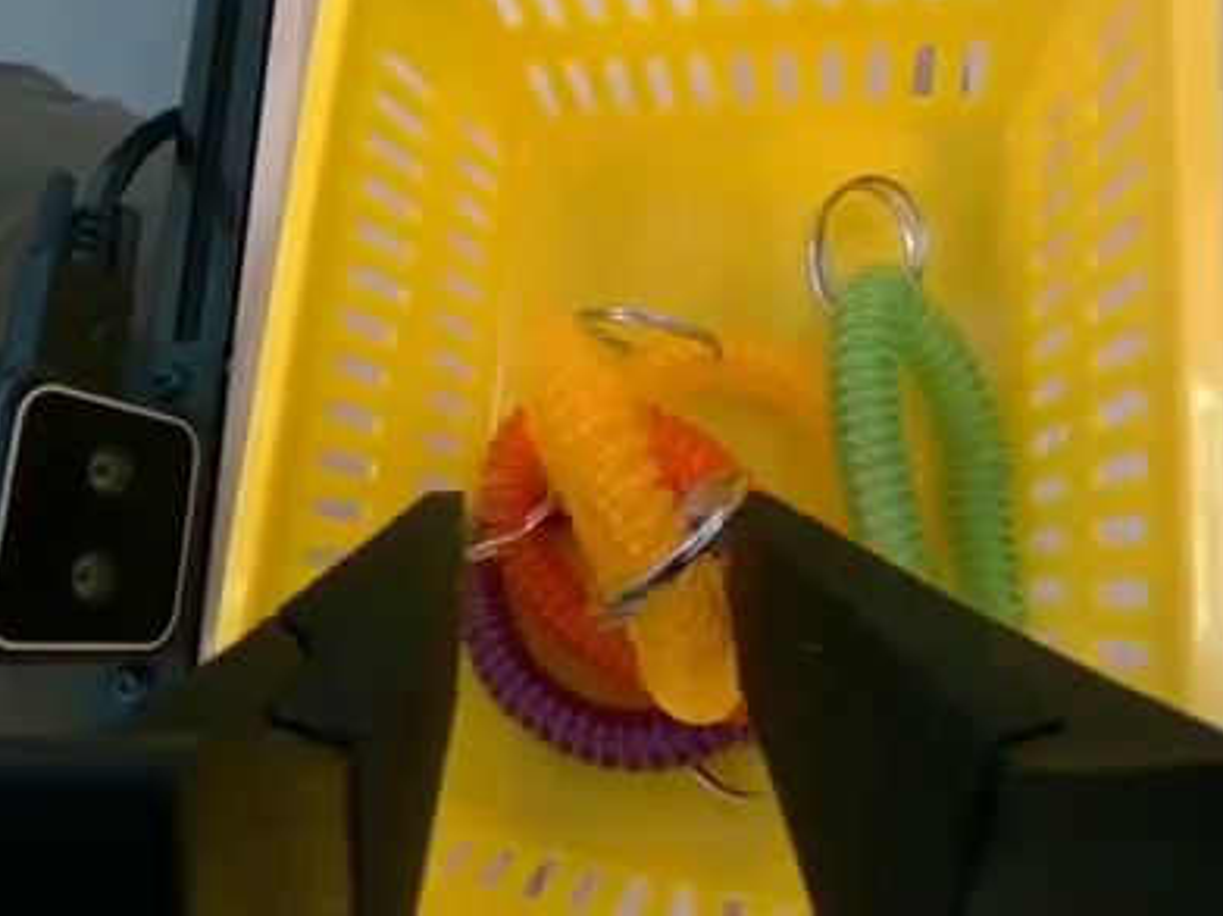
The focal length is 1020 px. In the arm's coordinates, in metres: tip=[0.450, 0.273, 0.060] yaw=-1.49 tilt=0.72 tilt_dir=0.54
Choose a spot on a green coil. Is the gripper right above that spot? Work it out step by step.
Green coil: at (896, 336)
Where the gripper would land: (644, 547)
Offset right in the picture ≈ 0.033 m
Offset up in the picture ≈ 0.031 m
Picture right, in the arm's axes = (cos(yaw), sin(yaw)) = (cos(-1.49), sin(-1.49)) = (0.081, -0.997)
Picture up, in the arm's axes = (-sin(yaw), cos(yaw)) = (0.997, 0.081)
Move = offset right * picture right + offset up * picture up = 0.033 * (0.081, -0.997) + 0.031 * (0.997, 0.081) = (0.034, -0.030) m
Goal = tip + move = (0.450, 0.273) + (0.034, -0.030) = (0.484, 0.243) m
Length of the move = sqrt(0.034^2 + (-0.030)^2) = 0.045 m
Lined up (within 0.02 m)? 0.045 >= 0.02, so no
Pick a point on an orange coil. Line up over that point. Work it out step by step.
Orange coil: at (583, 411)
Where the gripper would land: (644, 547)
Offset right in the picture ≈ -0.009 m
Offset up in the picture ≈ 0.019 m
Picture right, in the arm's axes = (cos(yaw), sin(yaw)) = (cos(-1.49), sin(-1.49)) = (0.081, -0.997)
Picture up, in the arm's axes = (-sin(yaw), cos(yaw)) = (0.997, 0.081)
Move = offset right * picture right + offset up * picture up = -0.009 * (0.081, -0.997) + 0.019 * (0.997, 0.081) = (0.018, 0.011) m
Goal = tip + move = (0.450, 0.273) + (0.018, 0.011) = (0.468, 0.284) m
Length of the move = sqrt(0.018^2 + 0.011^2) = 0.021 m
Lined up before moving (within 0.02 m)? 0.021 >= 0.02, so no
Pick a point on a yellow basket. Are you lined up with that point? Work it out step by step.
Yellow basket: at (639, 45)
Where the gripper would land: (644, 547)
Offset right in the picture ≈ -0.001 m
Offset up in the picture ≈ 0.082 m
Picture right, in the arm's axes = (cos(yaw), sin(yaw)) = (cos(-1.49), sin(-1.49)) = (0.081, -0.997)
Picture up, in the arm's axes = (-sin(yaw), cos(yaw)) = (0.997, 0.081)
Move = offset right * picture right + offset up * picture up = -0.001 * (0.081, -0.997) + 0.082 * (0.997, 0.081) = (0.082, 0.008) m
Goal = tip + move = (0.450, 0.273) + (0.082, 0.008) = (0.532, 0.281) m
Length of the move = sqrt(0.082^2 + 0.008^2) = 0.082 m
Lined up (within 0.02 m)? 0.082 >= 0.02, so no
